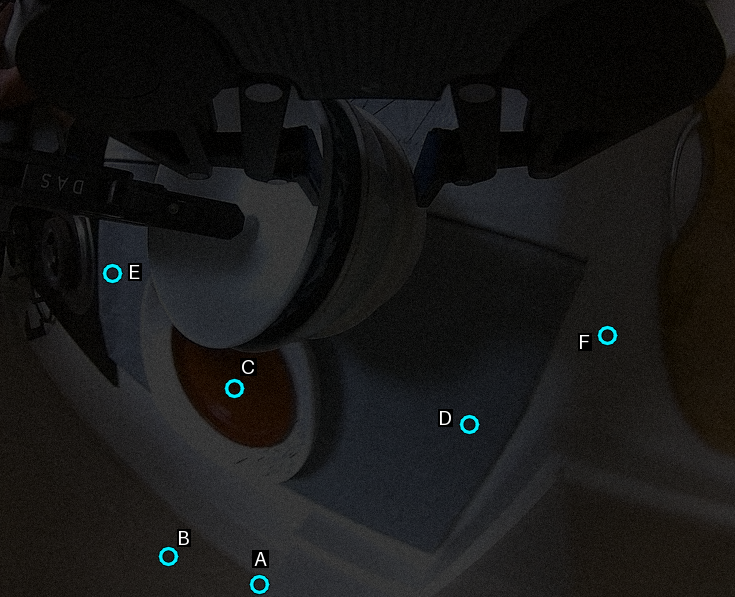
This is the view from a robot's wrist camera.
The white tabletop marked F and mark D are 12 centimeters apart.
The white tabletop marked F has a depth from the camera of 21 centimeters.
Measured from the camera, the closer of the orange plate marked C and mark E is the orange plate marked C.
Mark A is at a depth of 35 centimeters.
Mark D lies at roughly 25 centimeters from the camera.
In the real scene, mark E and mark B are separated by 38 centimeters, point to point.
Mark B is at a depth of 33 centimeters.
